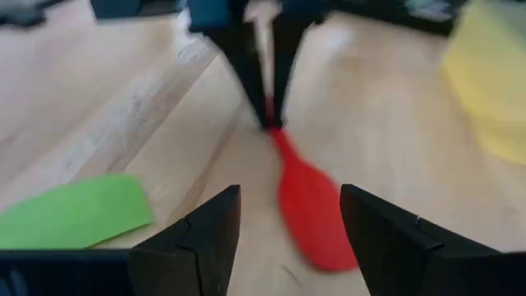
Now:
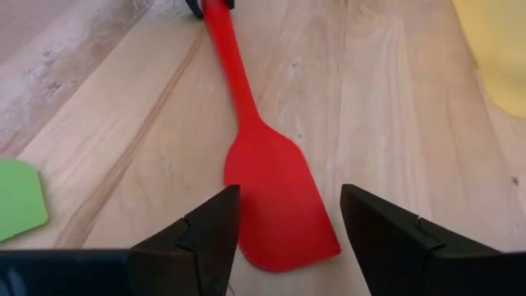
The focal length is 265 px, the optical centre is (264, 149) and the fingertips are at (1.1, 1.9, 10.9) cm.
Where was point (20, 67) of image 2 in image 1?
[116, 106]
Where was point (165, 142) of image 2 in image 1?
[229, 172]
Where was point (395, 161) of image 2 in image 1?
[414, 195]
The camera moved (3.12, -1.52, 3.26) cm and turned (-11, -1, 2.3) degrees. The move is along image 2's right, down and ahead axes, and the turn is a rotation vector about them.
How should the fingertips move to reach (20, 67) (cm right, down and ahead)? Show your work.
In image 1: (116, 106)
Lens distortion: small
Corrected for the turn = (116, 106) rotated by (11, 1, -2.3) degrees = (112, 58)
Parallax in x = 112 − 20 = 92 px
Pixels from centre = 112 − 264 = -152 px
Depth = (focal length × move right − pixels from centre × move ahead) / parallax = (265 × 3.12 − (-152) × 3.26) / 92 = (826.8 − (-495.52)) / 92 = 1322.32 / 92 = 14.4 cm
Right of the camera ≈ -13.4 cm
Down from the camera ≈ -4.5 cm
Offset = (right, down, depth) − fingertips = (-13.4, -4.5, 14.4) − (1.1, 1.9, 10.9) = (-14.5, -6.4, 3.5) cm
Would closing now pinch that exact spot? no
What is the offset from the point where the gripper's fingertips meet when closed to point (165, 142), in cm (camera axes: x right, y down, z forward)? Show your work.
In image 1: (229, 172)
Lens distortion: small
Corrected for the turn = (229, 172) rotated by (11, 1, -2.3) degrees = (234, 122)
Parallax in x = 234 − 165 = 69 px
Pixels from centre = 234 − 264 = -30 px
Depth = (focal length × move right − pixels from centre × move ahead) / parallax = (265 × 3.12 − (-30) × 3.26) / 69 = (826.8 − (-97.8)) / 69 = 924.6 / 69 = 13.4 cm
Right of the camera = (x − centre x) × depth / focal length = (165 − 264) × 13.4 / 265 = -5.0 cm
Down from the camera = (y − centre y) × depth / focal length = (142 − 149) × 13.4 / 265 = -0.4 cm
Offset = (right, down, depth) − fingertips = (-5.0, -0.4, 13.4) − (1.1, 1.9, 10.9) = (-6.1, -2.3, 2.5) cm
Would closing now pinch that exact spot? no
